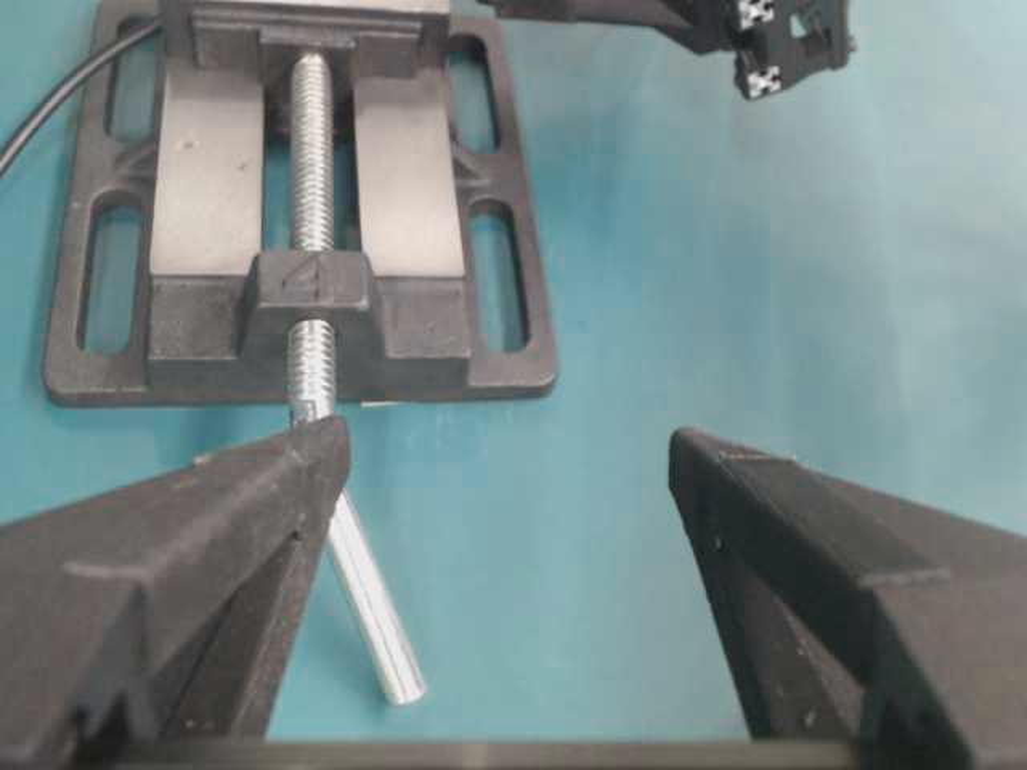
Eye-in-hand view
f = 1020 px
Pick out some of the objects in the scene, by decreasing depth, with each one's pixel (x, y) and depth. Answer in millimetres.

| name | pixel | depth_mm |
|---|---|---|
| gray metal vise | [215, 312] | 312 |
| silver metal rod | [312, 364] | 287 |

